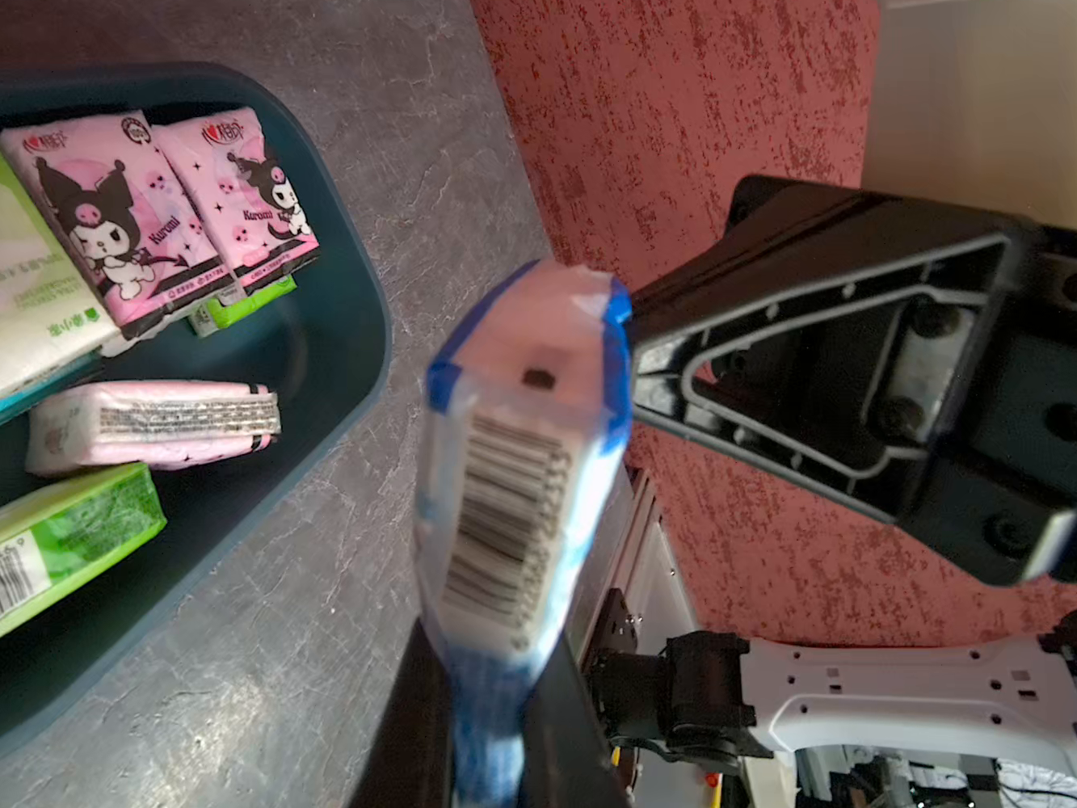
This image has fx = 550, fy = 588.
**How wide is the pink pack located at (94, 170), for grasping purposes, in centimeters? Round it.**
Roughly 5 centimeters.

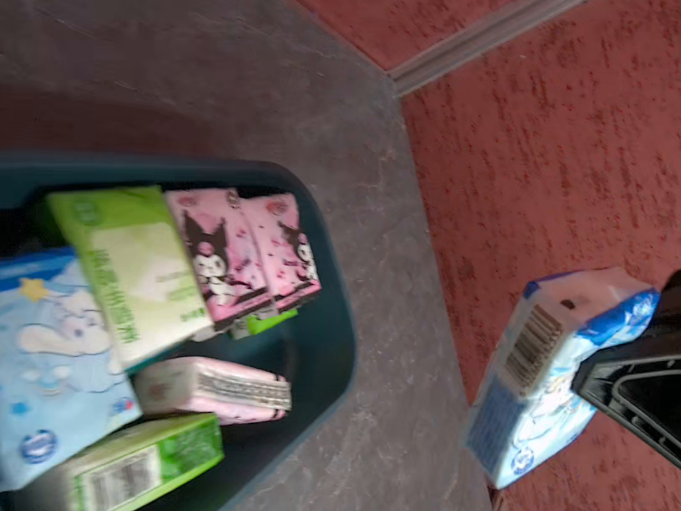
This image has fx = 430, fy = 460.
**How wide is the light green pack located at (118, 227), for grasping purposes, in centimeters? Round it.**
Roughly 5 centimeters.

